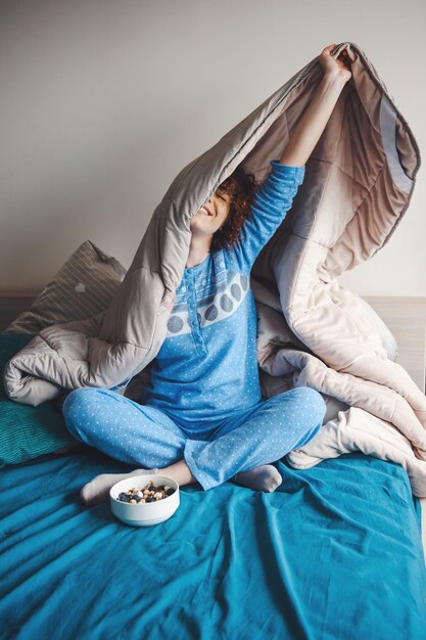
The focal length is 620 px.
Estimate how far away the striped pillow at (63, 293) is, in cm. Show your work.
Edge pixels: (89, 240), (6, 332)
Real size ≈ 37.6 cm
Apparent size = sqrt((89 - 6)^2 + (332 - 240)^2) = 124 px
Distance from the camera = focal length * real size / apparent size = 620 * 37.6 / 124 = 188.0 cm
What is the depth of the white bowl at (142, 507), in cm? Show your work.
Edge pixels: (109, 500), (180, 500)
Real size ≈ 13.2 cm
Apparent size = 180 - 109 = 71 px
Distance from the camera = focal length * real size / apparent size = 620 * 13.2 / 71 = 115.3 cm
